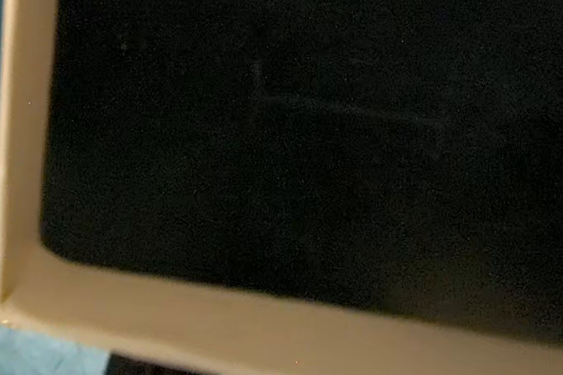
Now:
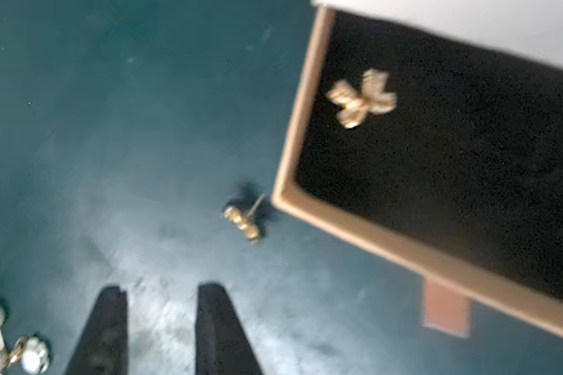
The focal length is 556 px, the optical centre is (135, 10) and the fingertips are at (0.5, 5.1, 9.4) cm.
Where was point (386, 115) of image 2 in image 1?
[181, 86]
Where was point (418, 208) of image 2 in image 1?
[257, 237]
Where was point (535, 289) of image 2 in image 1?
[456, 328]
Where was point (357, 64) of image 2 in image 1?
out of view
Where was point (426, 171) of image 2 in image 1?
[262, 171]
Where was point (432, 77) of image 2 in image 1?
out of view
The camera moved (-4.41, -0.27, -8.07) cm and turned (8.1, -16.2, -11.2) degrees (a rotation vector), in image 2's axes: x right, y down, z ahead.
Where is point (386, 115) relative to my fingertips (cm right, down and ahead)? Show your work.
Same point in image 1: (181, 86)
Lens distortion: small
Corrected for the turn = (181, 86) rotated by (-8.1, 16.2, 11.2) degrees = (325, 201)
Shift in y = 201 - 115 = 86 px
Pixels from centre = 201 - 10 = 191 px
Depth = (focal length × move down - pixels from centre × move ahead) / shift = (556 × (-0.27) - 191 × (-8.07)) / 86 = (-150.12 - (-1541.37)) / 86 = 1391.25 / 86 = 16.2 cm
Right of the camera ≈ 7.3 cm
Down from the camera ≈ 2.9 cm
Offset = (right, down, depth) - fingertips = (7.3, 2.9, 16.2) - (0.5, 5.1, 9.4) = (6.8, -2.2, 6.8) cm
Would the fingertips close on that exact spot? no
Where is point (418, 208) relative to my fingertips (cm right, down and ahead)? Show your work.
Same point in image 1: (257, 237)
Lens distortion: small
Corrected for the turn = (257, 237) rotated by (-8.1, 16.2, 11.2) degrees = (388, 406)
Shift in y = 406 - 208 = 198 px
Pixels from centre = 406 - 10 = 396 px
Depth = (focal length × move down - pixels from centre × move ahead) / shift = (556 × (-0.27) - 396 × (-8.07)) / 198 = (-150.12 - (-3195.72)) / 198 = 3045.6 / 198 = 15.4 cm
Right of the camera ≈ 7.9 cm
Down from the camera ≈ 5.1 cm
Offset = (right, down, depth) - fingertips = (7.9, 5.1, 15.4) - (0.5, 5.1, 9.4) = (7.4, 0.0, 6.0) cm
Would the fingertips close on that exact spot? no
